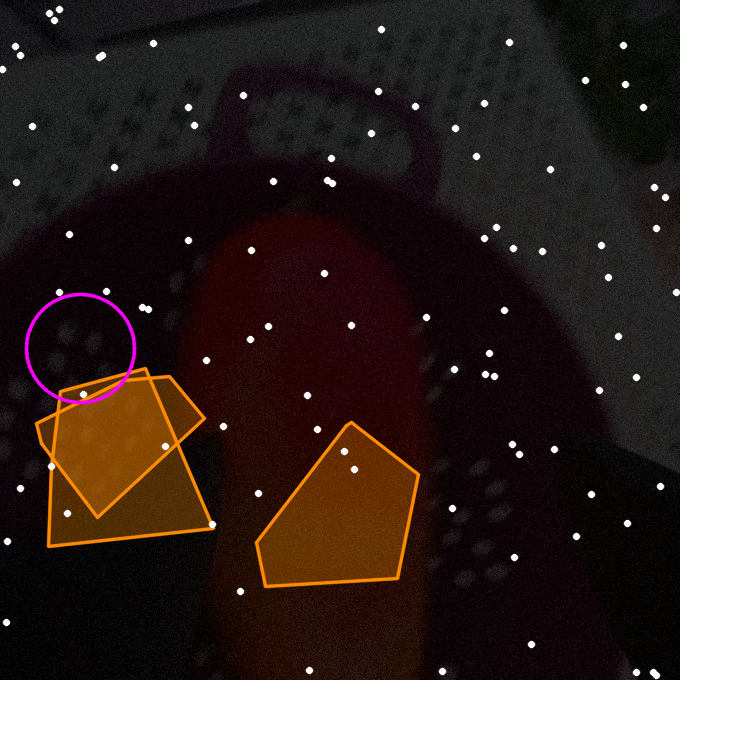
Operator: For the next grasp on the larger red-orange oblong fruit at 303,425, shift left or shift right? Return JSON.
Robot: {"value": "left"}
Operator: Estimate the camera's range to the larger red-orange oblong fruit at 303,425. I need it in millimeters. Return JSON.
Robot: {"value_mm": 118}
